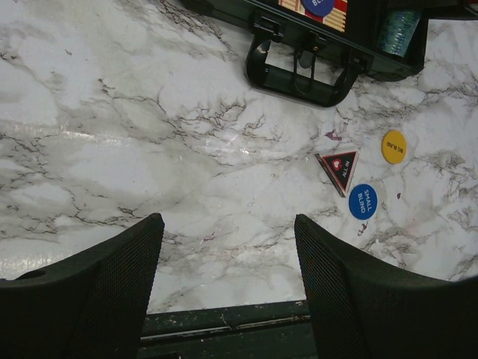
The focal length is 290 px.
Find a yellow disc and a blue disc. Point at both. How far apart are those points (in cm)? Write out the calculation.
Yellow disc: at (393, 143), depth ~ 42.0 cm
Blue disc: at (362, 200), depth ~ 39.8 cm
Gap across the image ~ 9.7 cm
Depth gap = 42.0 - 39.8 = 2.2 cm
Straight-line distance = sqrt(gap across the image**2 + depth gap**2) = sqrt(9.7**2 + 2.2**2) = 9.9 cm
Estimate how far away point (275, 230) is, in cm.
34.6
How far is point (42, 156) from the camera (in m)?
0.251
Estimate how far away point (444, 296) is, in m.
0.044
